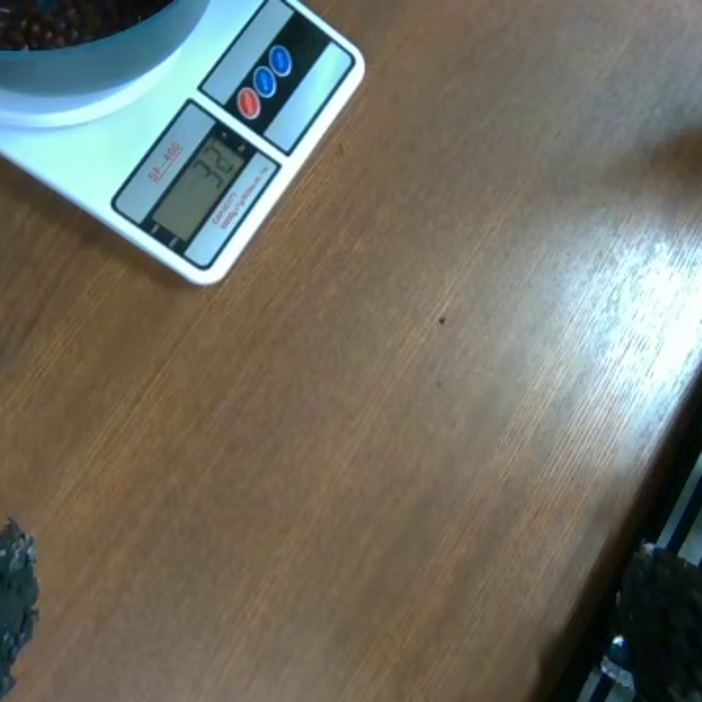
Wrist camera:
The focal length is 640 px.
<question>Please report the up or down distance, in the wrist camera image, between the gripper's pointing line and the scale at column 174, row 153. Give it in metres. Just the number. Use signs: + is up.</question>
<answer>0.02</answer>
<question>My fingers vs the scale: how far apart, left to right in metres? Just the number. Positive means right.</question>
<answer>-0.08</answer>
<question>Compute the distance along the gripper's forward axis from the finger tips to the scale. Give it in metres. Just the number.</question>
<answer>0.25</answer>
